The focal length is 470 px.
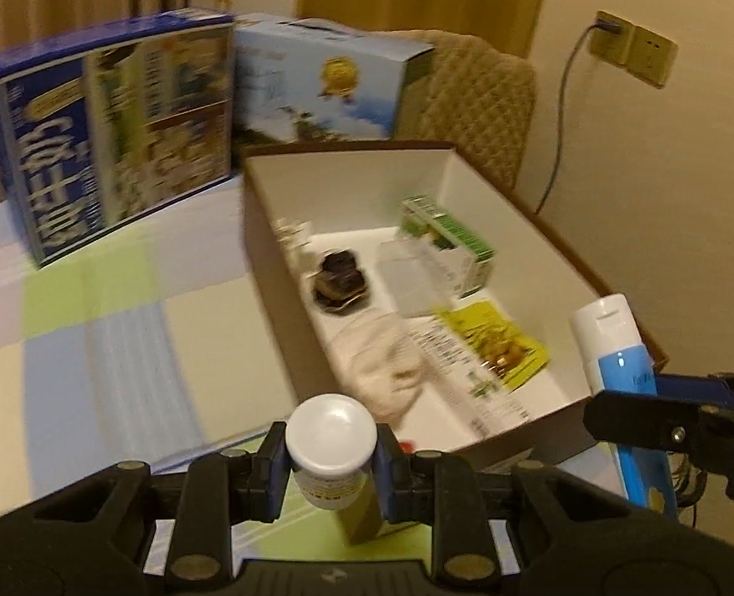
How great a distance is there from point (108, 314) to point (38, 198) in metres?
0.145

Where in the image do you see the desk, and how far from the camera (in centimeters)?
(31, 348), 34.5 centimeters

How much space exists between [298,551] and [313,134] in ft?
1.509

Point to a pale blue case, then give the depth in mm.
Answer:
[320,84], 506 mm

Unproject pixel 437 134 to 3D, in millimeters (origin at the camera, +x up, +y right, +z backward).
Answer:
(281, 124, -771)

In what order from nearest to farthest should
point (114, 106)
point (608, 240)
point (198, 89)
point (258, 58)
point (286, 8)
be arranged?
1. point (114, 106)
2. point (198, 89)
3. point (258, 58)
4. point (286, 8)
5. point (608, 240)

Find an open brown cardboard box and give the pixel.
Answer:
[275,272]

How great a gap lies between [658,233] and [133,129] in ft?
2.679

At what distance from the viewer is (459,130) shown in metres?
0.804

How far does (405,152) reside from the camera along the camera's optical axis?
1.640 ft

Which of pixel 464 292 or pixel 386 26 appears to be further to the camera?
pixel 386 26

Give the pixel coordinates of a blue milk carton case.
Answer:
[113,134]

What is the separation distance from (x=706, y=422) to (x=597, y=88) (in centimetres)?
81.9

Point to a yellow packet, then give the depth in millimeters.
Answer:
(495, 348), 422 millimeters

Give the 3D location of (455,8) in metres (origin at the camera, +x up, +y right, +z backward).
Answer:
(0.502, 0.162, -0.694)

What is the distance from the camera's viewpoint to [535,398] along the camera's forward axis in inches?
15.98

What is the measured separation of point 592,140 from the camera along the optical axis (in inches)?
30.79

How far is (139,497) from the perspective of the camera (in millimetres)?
79

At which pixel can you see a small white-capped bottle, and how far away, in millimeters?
[331,442], 127 millimeters

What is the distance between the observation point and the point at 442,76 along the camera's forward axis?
719 millimetres

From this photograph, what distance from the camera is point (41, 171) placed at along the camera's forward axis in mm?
364

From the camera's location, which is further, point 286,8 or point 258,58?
point 286,8

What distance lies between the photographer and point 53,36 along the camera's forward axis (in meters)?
0.977
